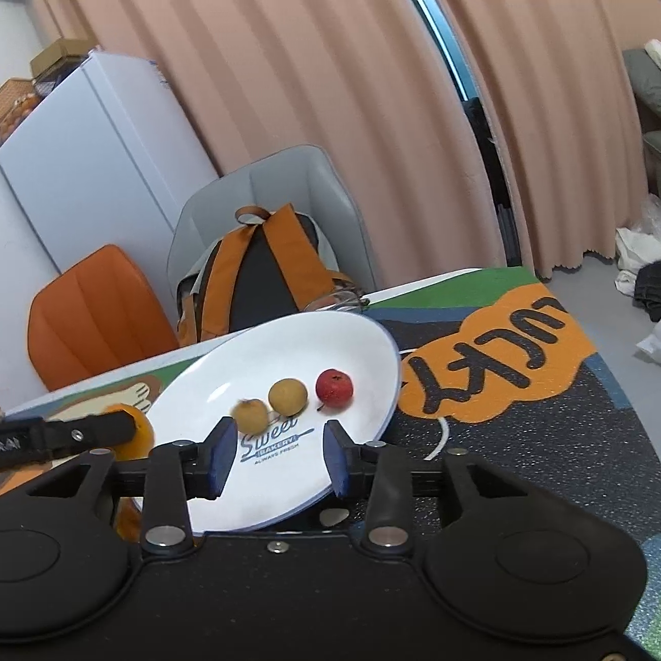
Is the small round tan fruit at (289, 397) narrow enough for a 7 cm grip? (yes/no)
Yes
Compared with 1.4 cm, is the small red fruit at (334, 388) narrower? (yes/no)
No
